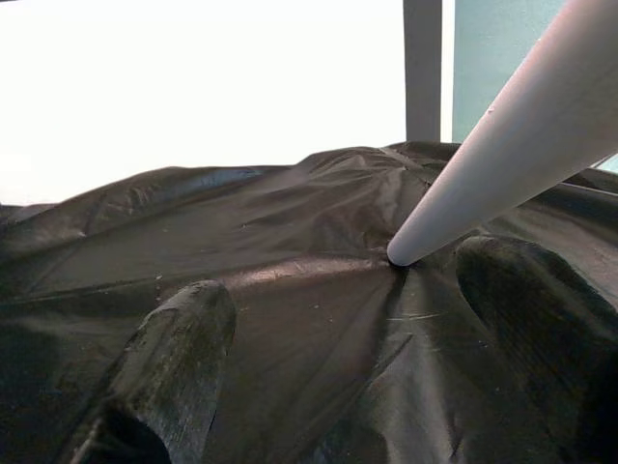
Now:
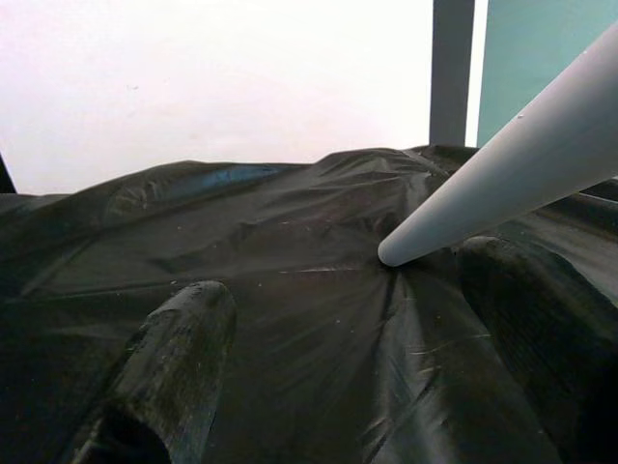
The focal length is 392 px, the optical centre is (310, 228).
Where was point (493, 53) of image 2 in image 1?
[463, 51]
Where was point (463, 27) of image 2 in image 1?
[432, 27]
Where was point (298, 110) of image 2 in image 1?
[278, 114]
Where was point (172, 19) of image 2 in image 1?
[149, 29]
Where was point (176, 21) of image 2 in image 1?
[153, 31]
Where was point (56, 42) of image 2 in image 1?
[34, 55]
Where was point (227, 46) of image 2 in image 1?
[205, 54]
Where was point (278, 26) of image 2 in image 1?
[254, 32]
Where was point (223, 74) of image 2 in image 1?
[202, 82]
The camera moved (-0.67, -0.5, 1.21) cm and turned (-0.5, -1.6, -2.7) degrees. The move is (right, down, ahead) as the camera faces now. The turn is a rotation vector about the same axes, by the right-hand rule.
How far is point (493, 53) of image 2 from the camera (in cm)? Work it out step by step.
Match in image 1: (463, 51)
Lens distortion: small
With the camera's turn undone = (463, 51) rotated by (0.5, 1.6, 2.7) degrees = (485, 53)
Parallax in x = 485 - 493 = -8 px, too small to triangulate
Estimated depth ≈ 52.2 cm
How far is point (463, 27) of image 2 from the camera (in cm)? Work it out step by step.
Match in image 1: (432, 27)
Lens distortion: small
With the camera's turn undone = (432, 27) rotated by (0.5, 1.6, 2.7) degrees = (454, 27)
Parallax in x = 454 - 463 = -9 px, too small to triangulate
Estimated depth ≈ 50.9 cm
